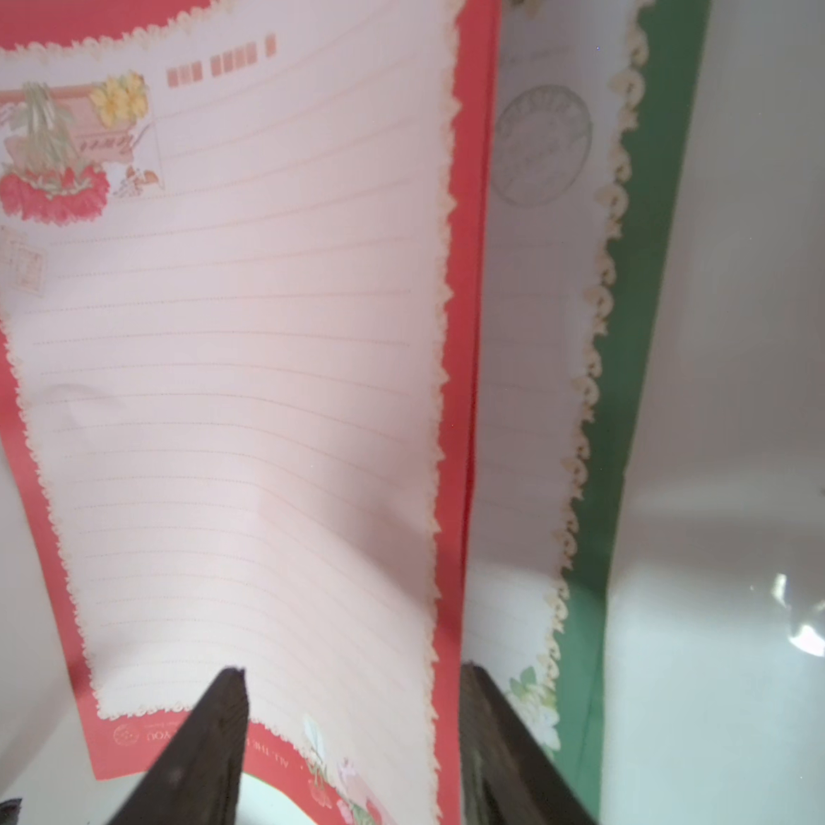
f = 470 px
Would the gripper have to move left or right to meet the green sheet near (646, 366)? Right
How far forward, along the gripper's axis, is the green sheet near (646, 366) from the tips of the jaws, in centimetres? 2.7 cm
